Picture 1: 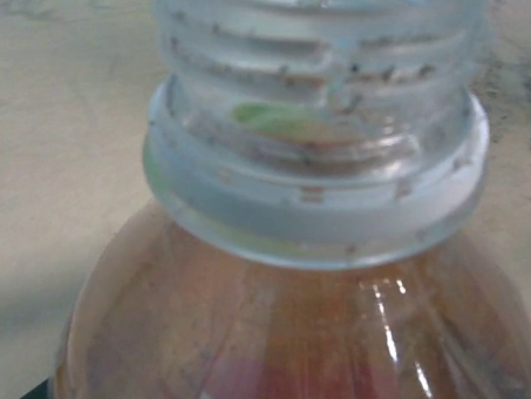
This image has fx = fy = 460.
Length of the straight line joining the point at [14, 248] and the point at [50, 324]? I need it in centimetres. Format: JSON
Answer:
{"estimate_cm": 5.2}
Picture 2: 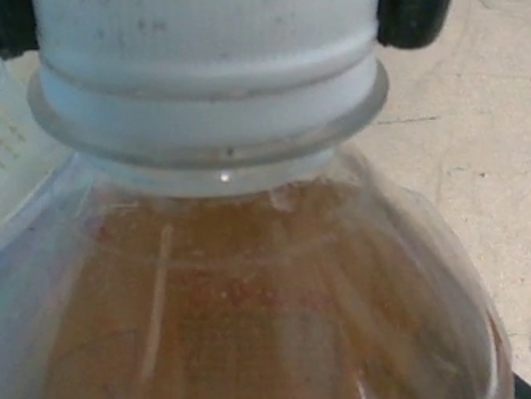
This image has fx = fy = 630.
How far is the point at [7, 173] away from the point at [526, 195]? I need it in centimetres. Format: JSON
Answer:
{"estimate_cm": 23.8}
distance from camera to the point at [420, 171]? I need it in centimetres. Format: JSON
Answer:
{"estimate_cm": 30.4}
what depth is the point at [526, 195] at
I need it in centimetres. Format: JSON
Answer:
{"estimate_cm": 27.6}
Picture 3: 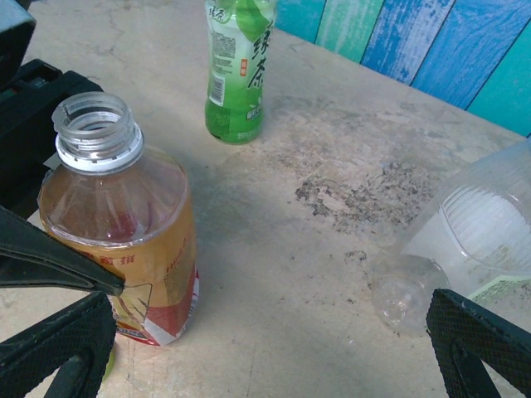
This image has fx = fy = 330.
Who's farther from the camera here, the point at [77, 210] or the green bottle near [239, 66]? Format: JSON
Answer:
{"estimate": "green bottle near [239, 66]"}
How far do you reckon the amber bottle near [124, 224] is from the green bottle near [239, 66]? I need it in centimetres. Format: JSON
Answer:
{"estimate_cm": 22.3}
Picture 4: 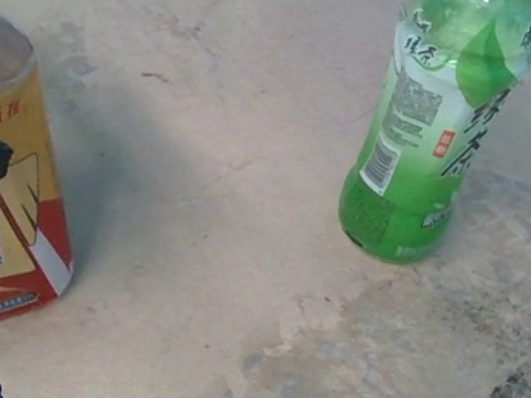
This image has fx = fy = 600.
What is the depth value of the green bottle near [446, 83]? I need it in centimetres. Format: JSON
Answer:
{"estimate_cm": 27.1}
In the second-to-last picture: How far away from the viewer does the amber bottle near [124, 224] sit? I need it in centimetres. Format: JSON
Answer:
{"estimate_cm": 14.0}
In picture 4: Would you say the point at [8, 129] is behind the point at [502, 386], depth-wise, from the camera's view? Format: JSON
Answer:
{"estimate": false}
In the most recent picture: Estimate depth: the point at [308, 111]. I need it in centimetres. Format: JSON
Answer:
{"estimate_cm": 46.2}
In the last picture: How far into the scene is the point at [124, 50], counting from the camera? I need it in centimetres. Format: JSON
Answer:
{"estimate_cm": 48.6}
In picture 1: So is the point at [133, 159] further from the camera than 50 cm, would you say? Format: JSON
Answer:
{"estimate": false}
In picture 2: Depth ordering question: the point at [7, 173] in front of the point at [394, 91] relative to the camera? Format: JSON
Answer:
{"estimate": true}
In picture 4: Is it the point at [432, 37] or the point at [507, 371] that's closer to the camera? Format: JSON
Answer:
{"estimate": "point at [432, 37]"}
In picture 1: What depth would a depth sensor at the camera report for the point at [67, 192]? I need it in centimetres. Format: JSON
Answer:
{"estimate_cm": 26.9}
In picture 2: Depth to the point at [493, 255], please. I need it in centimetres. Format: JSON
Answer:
{"estimate_cm": 26.7}
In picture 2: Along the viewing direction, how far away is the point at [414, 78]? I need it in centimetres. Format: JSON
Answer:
{"estimate_cm": 34.0}
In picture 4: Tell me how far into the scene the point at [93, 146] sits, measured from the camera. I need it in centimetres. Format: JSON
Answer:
{"estimate_cm": 40.6}
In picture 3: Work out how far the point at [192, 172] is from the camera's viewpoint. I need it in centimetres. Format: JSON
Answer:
{"estimate_cm": 35.1}
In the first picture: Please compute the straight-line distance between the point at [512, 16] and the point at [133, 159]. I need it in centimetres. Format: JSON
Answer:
{"estimate_cm": 45.2}
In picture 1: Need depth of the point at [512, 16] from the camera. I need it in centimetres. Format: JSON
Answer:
{"estimate_cm": 49.0}
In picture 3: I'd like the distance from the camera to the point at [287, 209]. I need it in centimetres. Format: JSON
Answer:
{"estimate_cm": 33.5}
